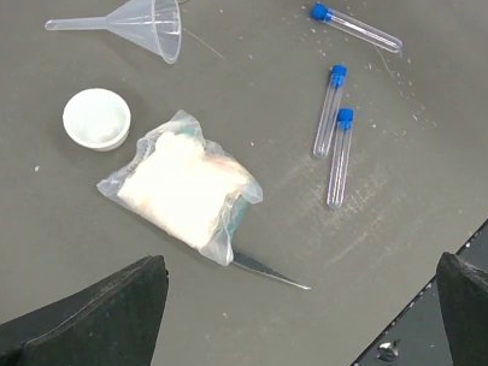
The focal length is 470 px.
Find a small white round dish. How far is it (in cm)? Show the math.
Position in the image: (95, 116)
Edge pixels: (64, 112), (129, 125)
Size in pixels = √((129 − 64)² + (125 − 112)²) = 66 px
Physical size ≈ 4.6 cm
Distance from the camera = focal length × physical size / size in pixels = 470 × 4.6 / 66 = 32.8 cm
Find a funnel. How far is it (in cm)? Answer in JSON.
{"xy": [147, 19], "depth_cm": 34.2}
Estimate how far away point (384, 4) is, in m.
0.443
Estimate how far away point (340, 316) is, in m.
0.393
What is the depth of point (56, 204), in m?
0.361
